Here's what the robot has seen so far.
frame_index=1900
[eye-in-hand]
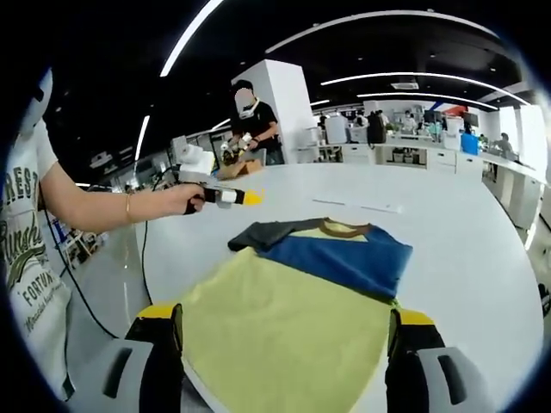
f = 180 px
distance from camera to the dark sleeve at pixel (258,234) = 1.6 ft
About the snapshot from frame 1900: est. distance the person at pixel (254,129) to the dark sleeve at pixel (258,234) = 4.5 ft
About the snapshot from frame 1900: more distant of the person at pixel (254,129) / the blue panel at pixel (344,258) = the person
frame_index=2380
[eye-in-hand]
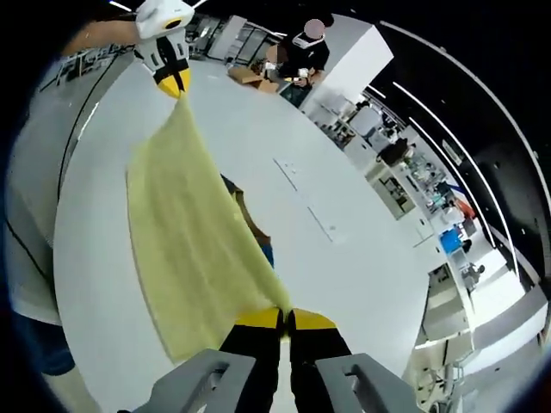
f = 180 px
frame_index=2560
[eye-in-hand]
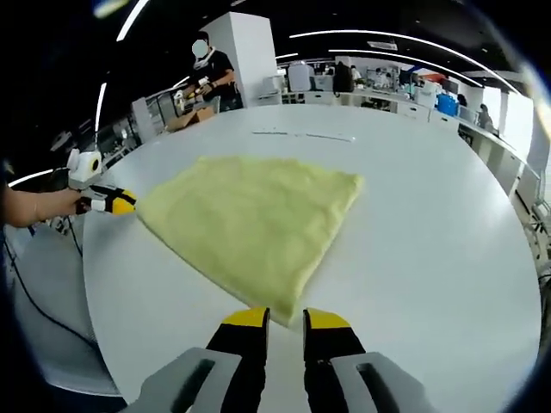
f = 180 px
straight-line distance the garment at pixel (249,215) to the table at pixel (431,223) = 0.7 ft
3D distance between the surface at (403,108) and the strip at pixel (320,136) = 6.3 ft
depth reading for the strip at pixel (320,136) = 1.3 ft
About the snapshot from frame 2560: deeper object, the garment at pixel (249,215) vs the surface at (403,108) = the surface at (403,108)
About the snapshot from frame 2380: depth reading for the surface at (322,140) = 3.0 ft
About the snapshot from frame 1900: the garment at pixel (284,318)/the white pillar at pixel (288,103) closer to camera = the garment
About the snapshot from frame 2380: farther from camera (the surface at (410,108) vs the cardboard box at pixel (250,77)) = the surface at (410,108)
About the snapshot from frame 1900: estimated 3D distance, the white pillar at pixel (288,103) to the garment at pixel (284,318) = 10.3 ft
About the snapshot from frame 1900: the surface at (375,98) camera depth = 15.3 ft
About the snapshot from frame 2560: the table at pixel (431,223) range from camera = 0.5 ft
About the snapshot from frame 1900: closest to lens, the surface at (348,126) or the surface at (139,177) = the surface at (348,126)
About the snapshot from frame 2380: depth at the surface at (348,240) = 1.6 ft
